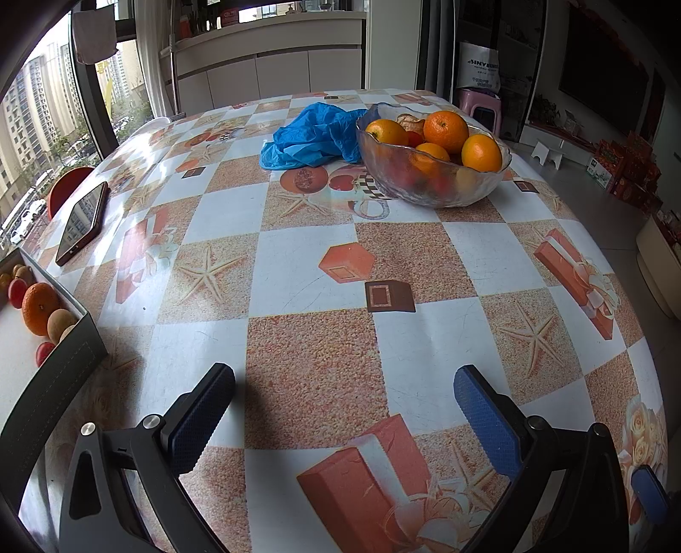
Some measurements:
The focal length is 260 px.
As far as I can tell, the spot at 399,241 is 16.5 centimetres from the camera.
As far as I can tell, the crumpled blue plastic bag seen at 313,138 is 20.5 centimetres from the camera.
The segment joining the spot at 399,241 and the crumpled blue plastic bag seen at 313,138 has a length of 12.8 centimetres.
Of the spot at 512,129 and the spot at 258,152, the shallower in depth is the spot at 258,152.
From the lens, the spot at 484,164 is about 15.7 centimetres away.
